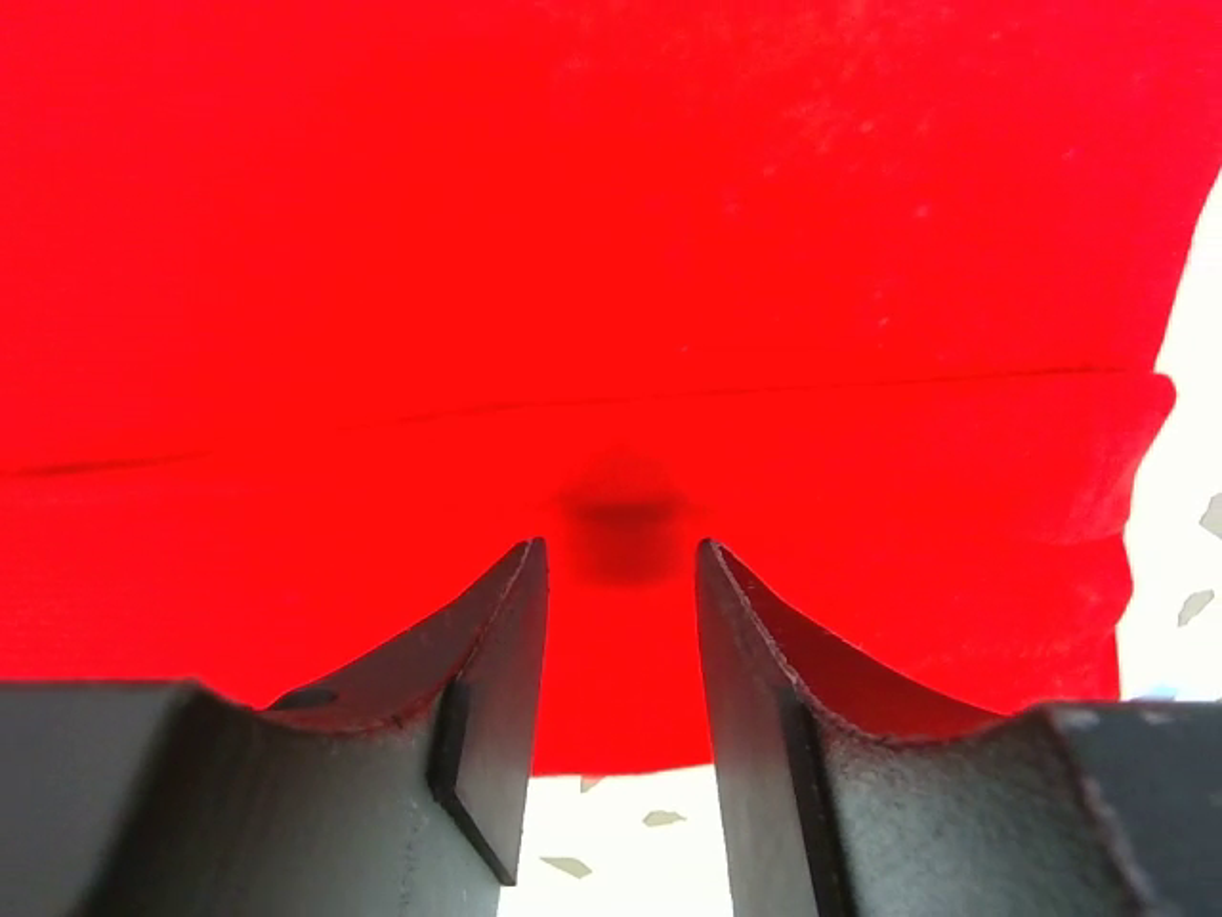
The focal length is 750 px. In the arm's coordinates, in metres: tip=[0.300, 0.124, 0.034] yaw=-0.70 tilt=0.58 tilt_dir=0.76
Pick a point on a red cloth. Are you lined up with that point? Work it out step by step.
Red cloth: pixel (388, 291)
Spot straight below the gripper: (613, 520)
Offset right in the image ≈ -0.045 m
Offset up in the image ≈ 0.051 m
Image right, in the arm's axes = (cos(yaw), sin(yaw)) = (cos(-0.70), sin(-0.70)) = (0.765, -0.644)
Image up, in the arm's axes = (-sin(yaw), cos(yaw)) = (0.644, 0.765)
Move = offset right · image right + offset up · image up = -0.045 · (0.765, -0.644) + 0.051 · (0.644, 0.765) = (-0.002, 0.068) m
Goal = tip + move = (0.300, 0.124) + (-0.002, 0.068) = (0.298, 0.192) m
Length of the move = √((-0.002)² + 0.068²) = 0.068 m
Lined up (within 0.02 m)? 0.068 ≥ 0.02, so no
